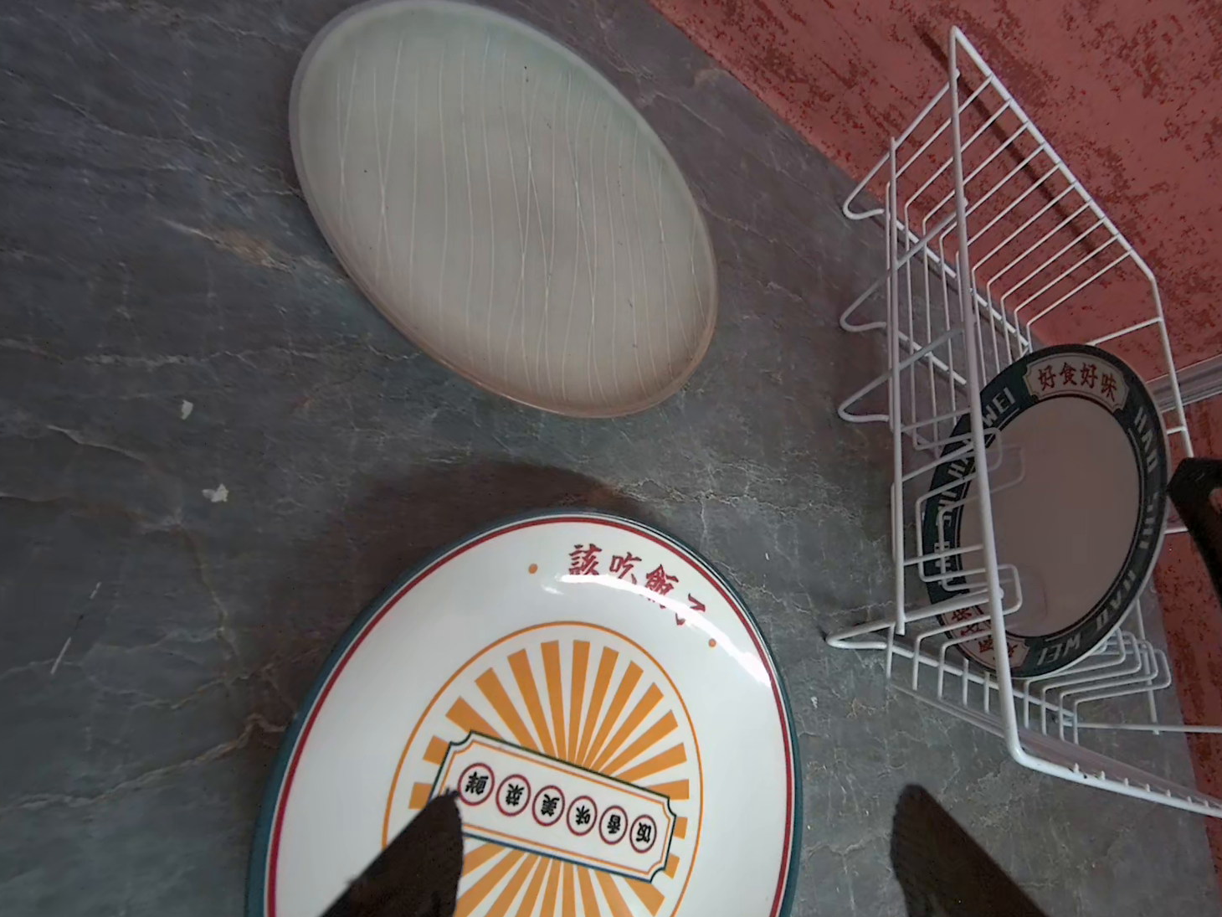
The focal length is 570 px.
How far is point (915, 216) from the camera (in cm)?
54.5
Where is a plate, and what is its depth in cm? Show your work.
Pixel: (553, 678)
Opposite edges: (279, 758), (796, 758)
Size in the image = 796 - 279 = 517 px
Real size ≈ 19.7 cm
Distance from the camera = focal length · real size / size in the image = 570 · 19.7 / 517 = 21.7 cm
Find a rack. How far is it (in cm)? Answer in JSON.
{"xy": [1011, 263], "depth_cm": 59.2}
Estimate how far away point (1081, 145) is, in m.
0.485
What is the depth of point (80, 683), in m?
0.161
